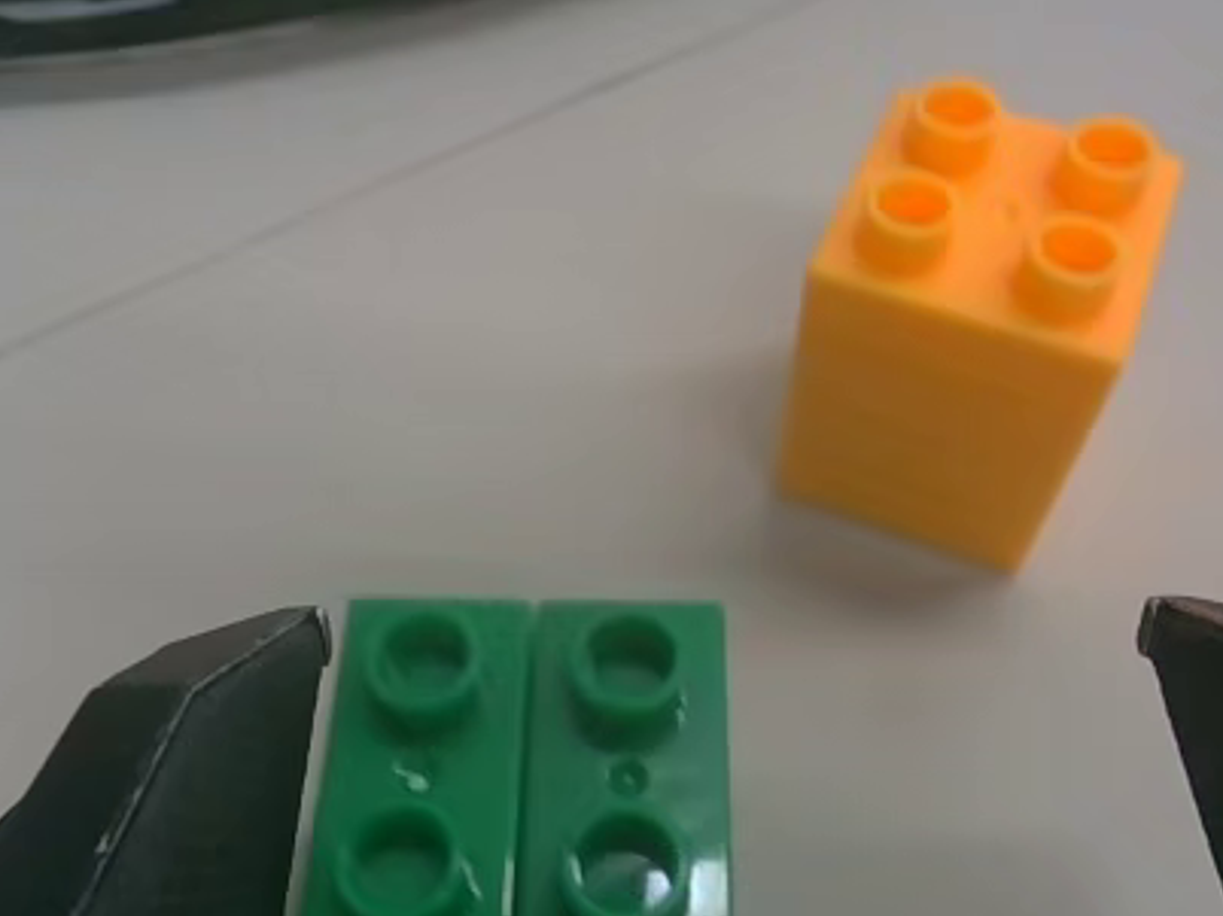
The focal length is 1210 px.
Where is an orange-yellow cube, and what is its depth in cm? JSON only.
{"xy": [981, 275], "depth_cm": 11.4}
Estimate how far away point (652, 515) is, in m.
0.14
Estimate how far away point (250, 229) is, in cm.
17.1
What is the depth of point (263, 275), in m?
0.17
